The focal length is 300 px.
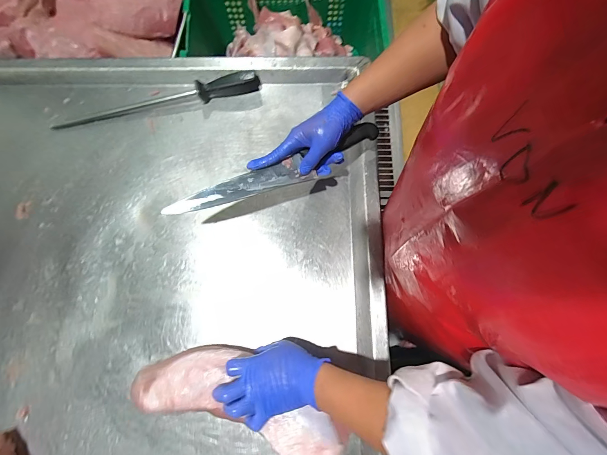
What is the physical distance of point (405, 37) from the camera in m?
0.41

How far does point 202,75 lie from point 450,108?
0.53 m

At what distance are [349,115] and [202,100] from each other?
1.072ft

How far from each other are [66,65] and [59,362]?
568 mm

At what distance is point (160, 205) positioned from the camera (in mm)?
579

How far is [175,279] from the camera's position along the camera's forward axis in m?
0.54

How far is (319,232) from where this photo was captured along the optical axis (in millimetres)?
558

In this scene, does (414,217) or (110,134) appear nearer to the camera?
(414,217)

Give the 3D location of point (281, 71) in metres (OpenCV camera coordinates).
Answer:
(-0.044, -0.315, 0.610)

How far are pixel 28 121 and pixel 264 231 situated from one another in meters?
0.53

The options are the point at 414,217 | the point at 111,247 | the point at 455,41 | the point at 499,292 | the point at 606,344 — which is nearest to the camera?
the point at 606,344

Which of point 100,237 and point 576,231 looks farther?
point 100,237

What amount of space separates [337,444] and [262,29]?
1.04 metres

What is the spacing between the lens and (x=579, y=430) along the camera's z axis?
0.643ft

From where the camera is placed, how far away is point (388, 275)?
19.44 inches

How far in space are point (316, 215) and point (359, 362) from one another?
0.26 metres

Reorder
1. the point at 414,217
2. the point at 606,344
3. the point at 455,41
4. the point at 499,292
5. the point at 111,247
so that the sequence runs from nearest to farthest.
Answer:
the point at 606,344
the point at 499,292
the point at 414,217
the point at 455,41
the point at 111,247

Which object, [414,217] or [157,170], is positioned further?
[157,170]

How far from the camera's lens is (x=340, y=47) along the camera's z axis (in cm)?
98.6

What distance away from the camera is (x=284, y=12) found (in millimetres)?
905

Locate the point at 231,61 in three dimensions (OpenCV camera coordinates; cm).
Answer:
(-14.4, -33.4, 60.5)

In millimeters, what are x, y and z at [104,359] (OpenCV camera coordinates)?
(-340, 225, 517)

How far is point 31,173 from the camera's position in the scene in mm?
587
